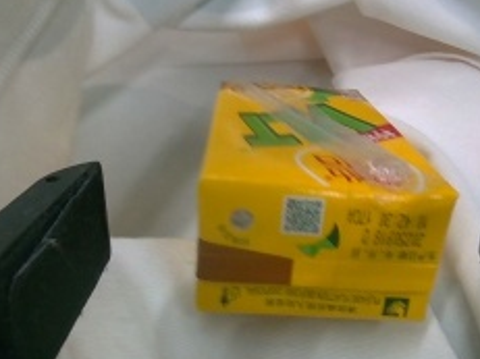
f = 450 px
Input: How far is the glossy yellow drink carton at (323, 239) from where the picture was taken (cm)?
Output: Approx. 11.3 centimetres
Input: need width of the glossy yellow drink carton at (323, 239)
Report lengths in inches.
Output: Approx. 2.2 inches
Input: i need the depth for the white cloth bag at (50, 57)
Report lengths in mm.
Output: Approx. 144 millimetres
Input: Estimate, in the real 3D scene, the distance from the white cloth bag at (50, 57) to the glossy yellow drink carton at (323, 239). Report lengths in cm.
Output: Approx. 10.2 centimetres
